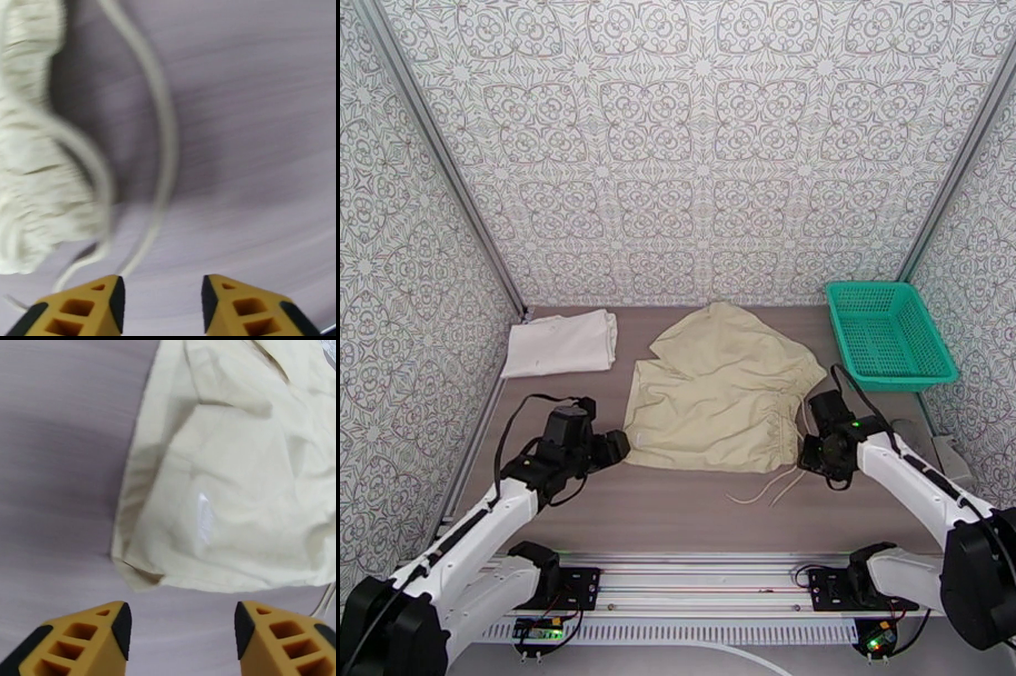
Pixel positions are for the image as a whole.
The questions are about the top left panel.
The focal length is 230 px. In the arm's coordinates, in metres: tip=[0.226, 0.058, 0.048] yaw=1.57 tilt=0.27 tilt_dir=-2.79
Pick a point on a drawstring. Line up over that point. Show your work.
Drawstring: at (165, 138)
Spot straight below the gripper: (178, 240)
Error right in the picture ≈ -0.006 m
Error up in the picture ≈ 0.058 m
Picture right, in the arm's axes = (cos(yaw), sin(yaw)) = (cos(1.57), sin(1.57)) = (0.001, 1.000)
Picture up, in the arm's axes = (-sin(yaw), cos(yaw)) = (-1.000, 0.001)
Move = error right * picture right + error up * picture up = -0.006 * (0.001, 1.000) + 0.058 * (-1.000, 0.001) = (-0.058, -0.006) m
Target = tip + move = (0.226, 0.058) + (-0.058, -0.006) = (0.168, 0.052) m
Distance to move = sqrt((-0.058)^2 + (-0.006)^2) = 0.058 m
Lined up before the move (within 0.02 m)? 0.058 >= 0.02, so no
